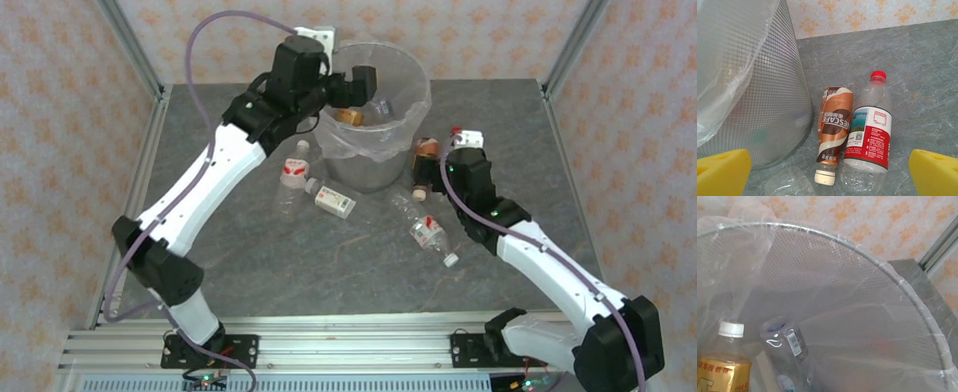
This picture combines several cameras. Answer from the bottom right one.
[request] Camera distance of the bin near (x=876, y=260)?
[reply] 29.6 centimetres
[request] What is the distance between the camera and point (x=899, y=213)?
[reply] 62.2 centimetres
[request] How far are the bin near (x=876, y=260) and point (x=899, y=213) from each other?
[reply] 37.0 centimetres
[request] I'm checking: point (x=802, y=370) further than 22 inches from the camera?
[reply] no
